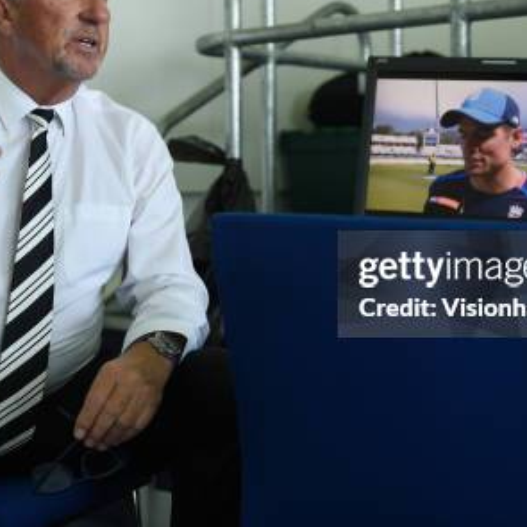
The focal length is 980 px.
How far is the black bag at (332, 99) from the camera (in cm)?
355.1
